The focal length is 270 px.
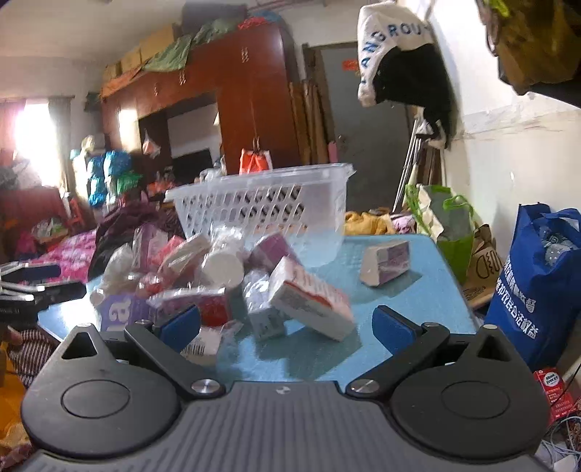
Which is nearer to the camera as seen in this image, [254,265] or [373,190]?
[254,265]

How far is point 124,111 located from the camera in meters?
2.731

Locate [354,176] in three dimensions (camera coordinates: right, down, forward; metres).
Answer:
(0.671, -0.659, 2.611)

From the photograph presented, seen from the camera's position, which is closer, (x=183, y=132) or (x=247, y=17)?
(x=247, y=17)

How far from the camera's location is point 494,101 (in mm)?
601

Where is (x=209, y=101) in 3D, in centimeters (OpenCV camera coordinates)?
(-90.0, -162.5, 275.0)

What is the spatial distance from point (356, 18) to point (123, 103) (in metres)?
3.011

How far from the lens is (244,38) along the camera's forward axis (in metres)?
2.109

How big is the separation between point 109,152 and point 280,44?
7.708 ft

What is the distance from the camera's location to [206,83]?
2372 millimetres

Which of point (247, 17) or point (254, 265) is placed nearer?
point (254, 265)

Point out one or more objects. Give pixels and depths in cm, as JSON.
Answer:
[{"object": "purple-and-white box", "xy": [386, 261], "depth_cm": 27.7}, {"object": "red-and-white box", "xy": [312, 299], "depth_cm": 19.1}, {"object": "basket", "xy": [264, 207], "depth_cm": 34.1}]

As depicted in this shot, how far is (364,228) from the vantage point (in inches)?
44.24

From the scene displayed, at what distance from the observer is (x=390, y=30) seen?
3.156 ft

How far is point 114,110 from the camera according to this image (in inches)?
108.87

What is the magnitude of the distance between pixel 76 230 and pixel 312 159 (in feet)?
9.628

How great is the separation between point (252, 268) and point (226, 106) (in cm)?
261.2

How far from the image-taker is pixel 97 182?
2.703 metres
